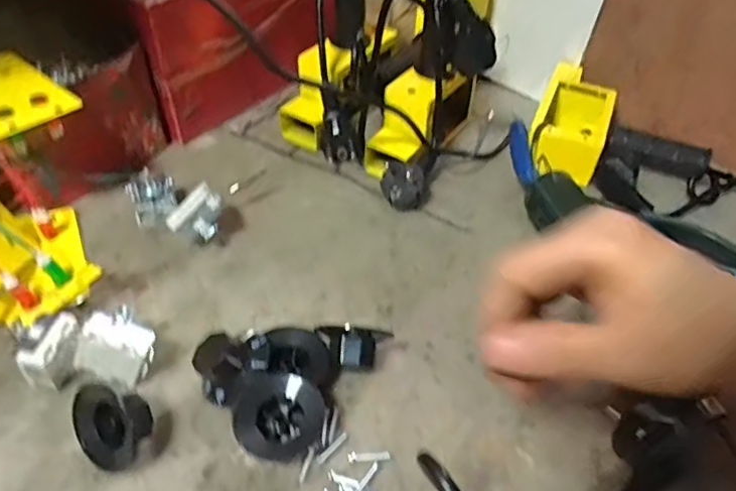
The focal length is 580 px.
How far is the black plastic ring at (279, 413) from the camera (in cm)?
32.2
